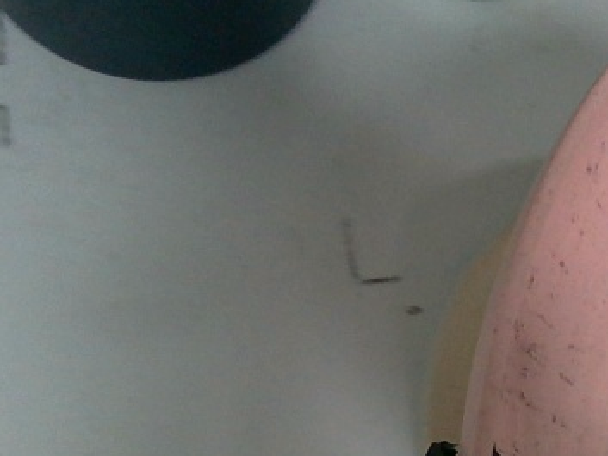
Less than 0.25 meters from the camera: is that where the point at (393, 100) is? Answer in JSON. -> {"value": false}
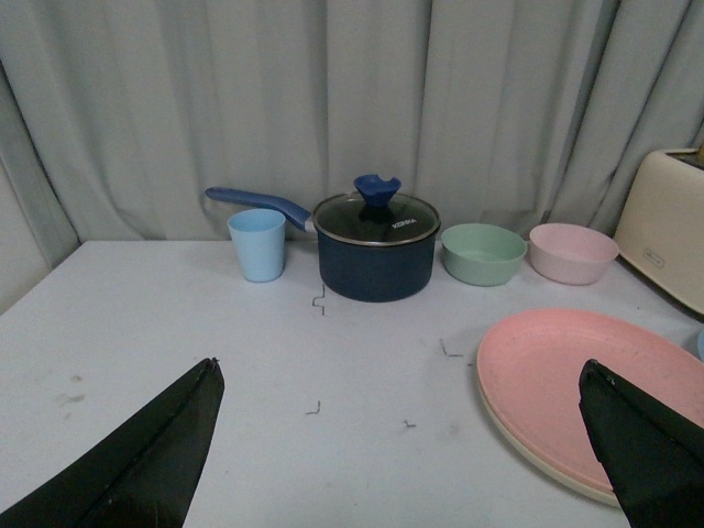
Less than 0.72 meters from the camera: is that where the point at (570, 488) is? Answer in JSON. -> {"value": true}
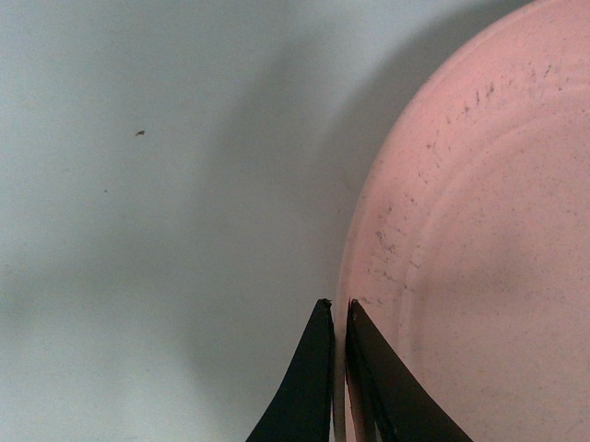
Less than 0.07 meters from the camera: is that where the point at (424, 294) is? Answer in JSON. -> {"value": false}
